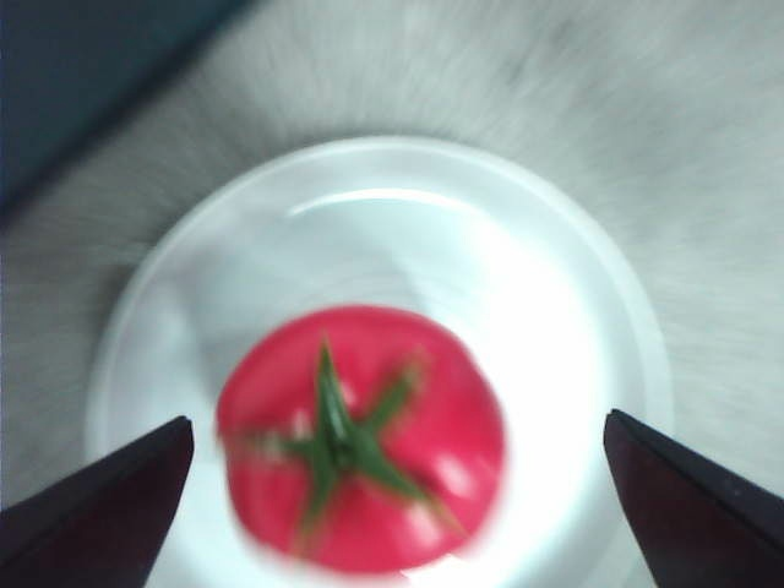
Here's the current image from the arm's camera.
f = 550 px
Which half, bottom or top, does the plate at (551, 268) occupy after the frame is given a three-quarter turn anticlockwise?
bottom
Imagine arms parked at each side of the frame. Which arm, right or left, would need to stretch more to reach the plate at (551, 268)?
left
